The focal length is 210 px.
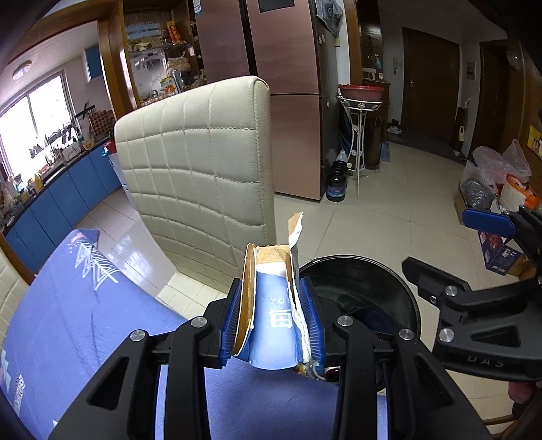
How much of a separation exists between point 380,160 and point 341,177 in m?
0.952

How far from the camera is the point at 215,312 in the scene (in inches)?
3.29

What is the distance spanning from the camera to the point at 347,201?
1.521 meters

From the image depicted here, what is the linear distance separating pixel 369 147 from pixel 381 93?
67.7cm

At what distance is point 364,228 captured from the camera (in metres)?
1.297

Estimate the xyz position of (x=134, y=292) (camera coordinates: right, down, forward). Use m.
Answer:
(-0.190, 0.087, 0.235)

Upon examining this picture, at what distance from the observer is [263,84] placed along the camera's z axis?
197mm

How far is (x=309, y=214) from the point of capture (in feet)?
4.789

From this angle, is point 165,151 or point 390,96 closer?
point 165,151

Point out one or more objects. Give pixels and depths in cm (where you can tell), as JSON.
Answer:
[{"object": "black round trash bin", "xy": [389, 270], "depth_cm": 28.5}, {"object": "blue-clothed table", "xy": [84, 304]}]

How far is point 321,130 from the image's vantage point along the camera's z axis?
1168mm

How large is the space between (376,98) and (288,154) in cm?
74.7

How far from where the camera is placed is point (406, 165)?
192.4 cm

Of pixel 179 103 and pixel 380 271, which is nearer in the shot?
pixel 179 103

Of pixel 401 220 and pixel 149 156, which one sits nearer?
pixel 149 156

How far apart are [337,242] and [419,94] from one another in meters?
3.201

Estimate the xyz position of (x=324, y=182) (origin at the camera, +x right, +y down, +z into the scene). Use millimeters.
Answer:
(401, -356, 1494)

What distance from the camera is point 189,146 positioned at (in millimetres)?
270
